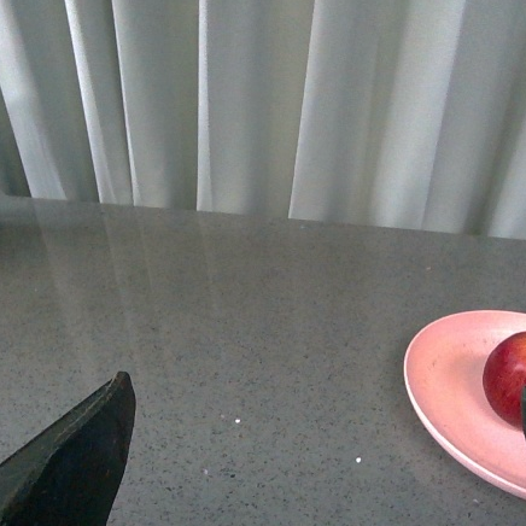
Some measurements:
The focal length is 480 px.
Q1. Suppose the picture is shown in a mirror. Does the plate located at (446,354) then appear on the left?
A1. Yes.

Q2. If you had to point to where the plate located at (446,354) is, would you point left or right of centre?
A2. Right.

